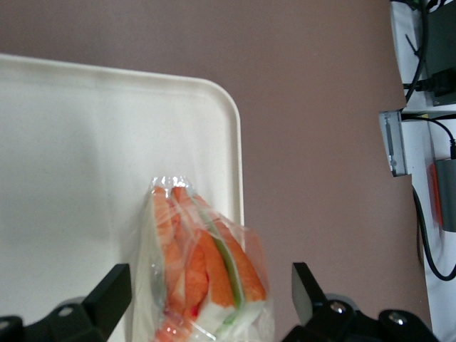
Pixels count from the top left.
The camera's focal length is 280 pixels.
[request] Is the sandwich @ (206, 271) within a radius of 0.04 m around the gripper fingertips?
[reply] Yes
